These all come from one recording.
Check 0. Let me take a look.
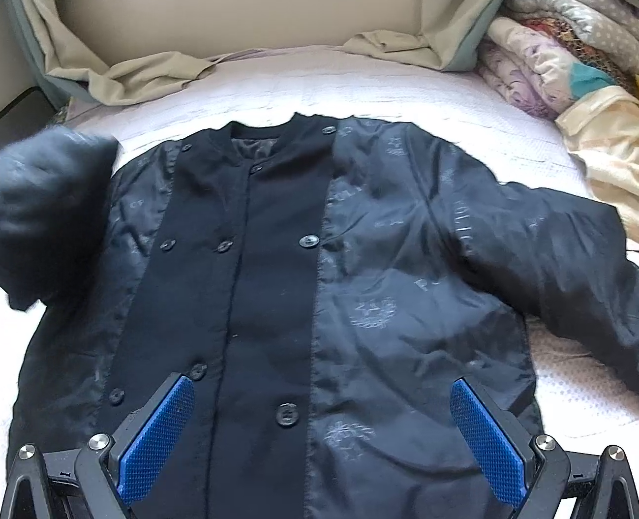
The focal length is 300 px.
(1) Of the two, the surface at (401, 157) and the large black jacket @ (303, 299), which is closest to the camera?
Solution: The large black jacket @ (303, 299).
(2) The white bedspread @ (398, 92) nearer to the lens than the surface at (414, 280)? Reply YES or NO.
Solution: NO.
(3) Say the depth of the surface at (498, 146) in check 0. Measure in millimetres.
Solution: About 352 millimeters.
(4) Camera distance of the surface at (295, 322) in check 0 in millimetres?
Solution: About 214 millimeters.
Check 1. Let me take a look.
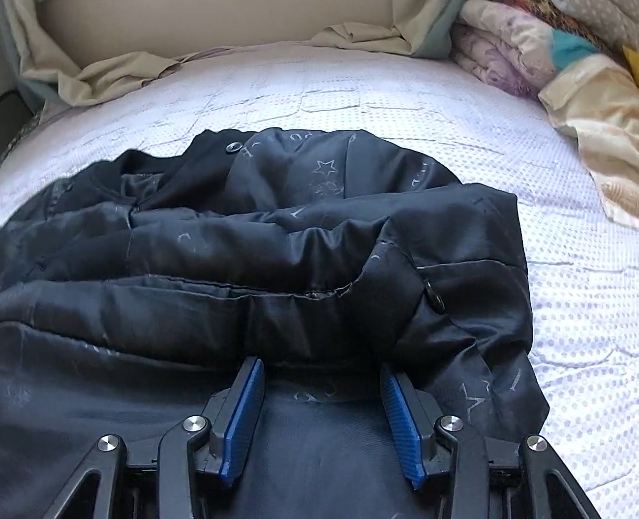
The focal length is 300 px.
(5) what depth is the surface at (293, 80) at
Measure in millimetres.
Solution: About 402 millimeters.
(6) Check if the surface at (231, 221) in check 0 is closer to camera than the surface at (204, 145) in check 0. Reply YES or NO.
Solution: YES.
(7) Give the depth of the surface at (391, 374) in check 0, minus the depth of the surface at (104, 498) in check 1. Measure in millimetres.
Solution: 137 millimeters.
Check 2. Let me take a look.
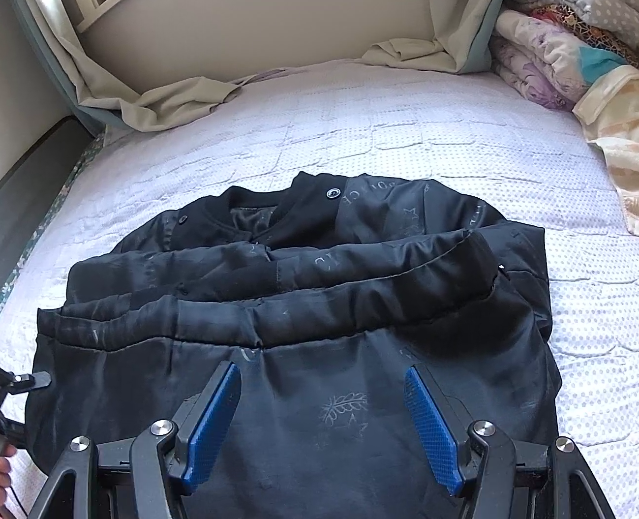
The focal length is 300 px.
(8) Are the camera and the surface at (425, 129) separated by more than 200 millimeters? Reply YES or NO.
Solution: YES.
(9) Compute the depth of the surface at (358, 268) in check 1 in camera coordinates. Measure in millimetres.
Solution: About 109 millimeters.
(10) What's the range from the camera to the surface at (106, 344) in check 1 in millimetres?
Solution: About 105 millimeters.
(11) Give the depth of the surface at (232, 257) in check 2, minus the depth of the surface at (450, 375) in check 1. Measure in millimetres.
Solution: 147 millimeters.
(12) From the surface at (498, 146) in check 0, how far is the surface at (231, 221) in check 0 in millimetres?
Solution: About 360 millimeters.
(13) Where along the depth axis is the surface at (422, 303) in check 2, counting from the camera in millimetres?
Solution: About 157 millimeters.
